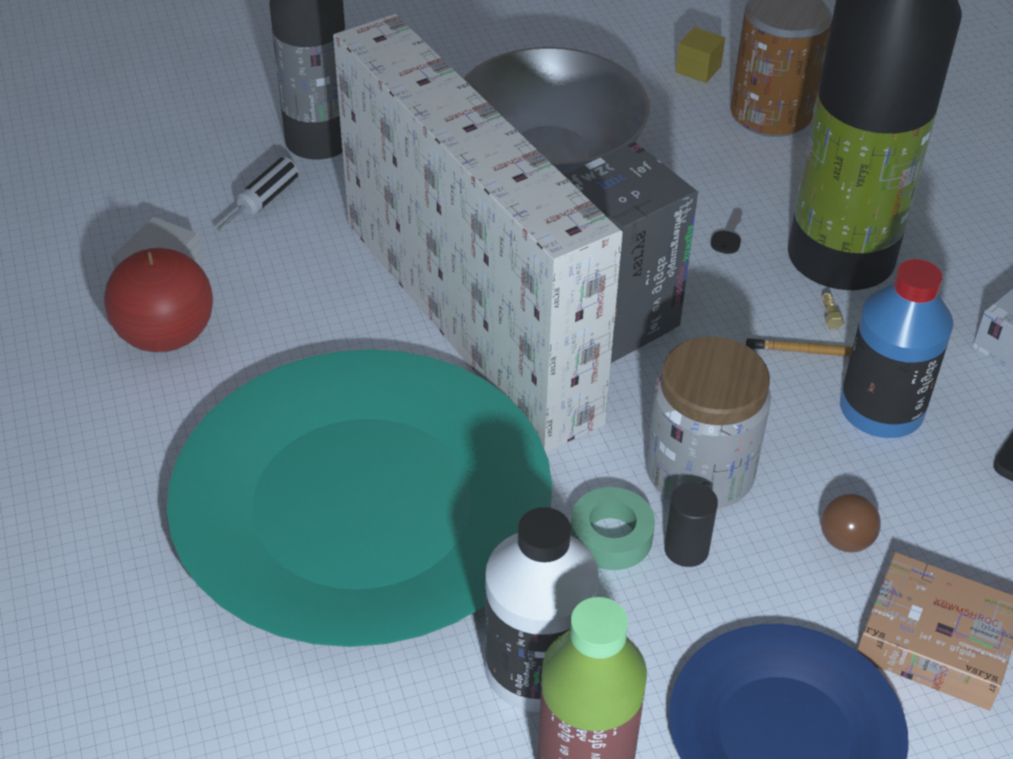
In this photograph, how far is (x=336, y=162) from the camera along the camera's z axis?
1.318 metres

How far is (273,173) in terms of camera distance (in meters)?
1.272

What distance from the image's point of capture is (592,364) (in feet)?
3.455

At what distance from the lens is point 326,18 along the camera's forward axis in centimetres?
122.4

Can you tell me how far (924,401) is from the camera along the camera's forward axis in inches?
42.87

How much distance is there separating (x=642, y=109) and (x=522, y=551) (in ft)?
1.808

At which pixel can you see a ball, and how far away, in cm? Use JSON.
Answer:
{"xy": [850, 523], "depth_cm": 100.7}

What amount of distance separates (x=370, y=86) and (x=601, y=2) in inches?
18.32

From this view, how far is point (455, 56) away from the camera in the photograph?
4.688ft

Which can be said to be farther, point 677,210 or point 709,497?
point 677,210

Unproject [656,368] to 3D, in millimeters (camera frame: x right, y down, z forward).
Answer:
(113, -8, 1151)

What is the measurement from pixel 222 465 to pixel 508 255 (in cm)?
25.1

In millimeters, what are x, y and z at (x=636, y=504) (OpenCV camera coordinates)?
(89, 85, 1036)

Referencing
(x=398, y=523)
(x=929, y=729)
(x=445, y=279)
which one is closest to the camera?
(x=929, y=729)

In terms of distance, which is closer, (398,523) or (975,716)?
(975,716)

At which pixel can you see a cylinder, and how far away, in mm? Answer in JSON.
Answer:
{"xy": [690, 524], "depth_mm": 990}

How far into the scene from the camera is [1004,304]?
1147mm

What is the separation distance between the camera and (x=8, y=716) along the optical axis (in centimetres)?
93.8

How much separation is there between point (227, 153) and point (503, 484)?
45.0cm
